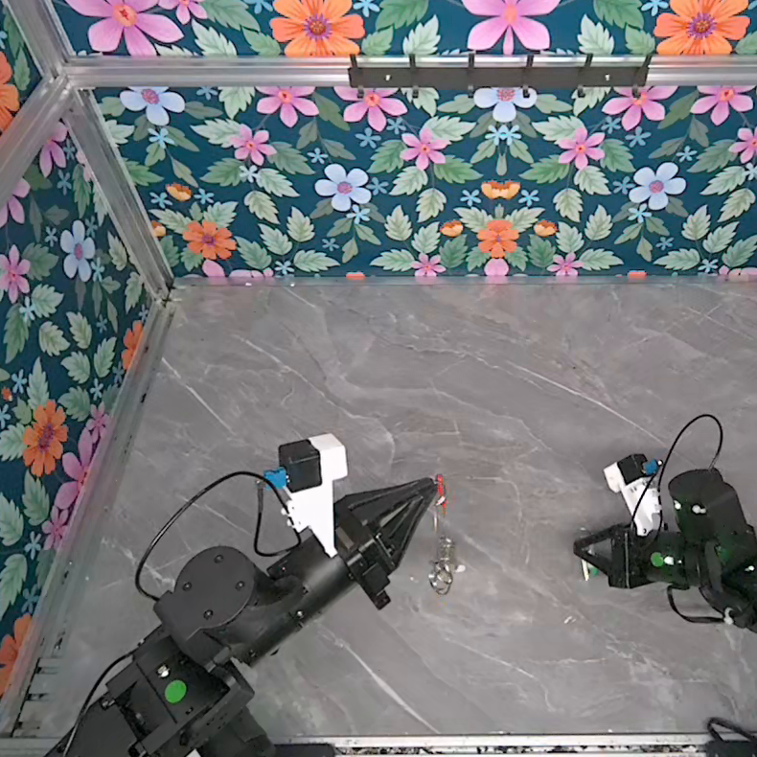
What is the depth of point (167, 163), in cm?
108.2
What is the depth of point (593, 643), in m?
0.85
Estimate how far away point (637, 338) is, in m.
1.15
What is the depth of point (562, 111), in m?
1.02
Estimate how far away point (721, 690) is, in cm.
82.1
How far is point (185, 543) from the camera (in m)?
0.93
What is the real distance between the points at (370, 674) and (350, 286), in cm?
64.3
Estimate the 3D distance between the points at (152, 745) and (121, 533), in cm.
50.4
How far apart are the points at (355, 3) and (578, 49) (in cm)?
30.0
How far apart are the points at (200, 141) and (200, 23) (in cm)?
18.4
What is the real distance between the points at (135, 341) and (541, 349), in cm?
69.2
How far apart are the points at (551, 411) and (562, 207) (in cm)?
33.8
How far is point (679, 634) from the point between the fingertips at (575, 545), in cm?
16.3
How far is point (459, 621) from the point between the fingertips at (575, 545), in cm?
17.2
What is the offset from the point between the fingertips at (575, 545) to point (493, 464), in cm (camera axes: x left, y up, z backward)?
9.8, 8.1, -12.6
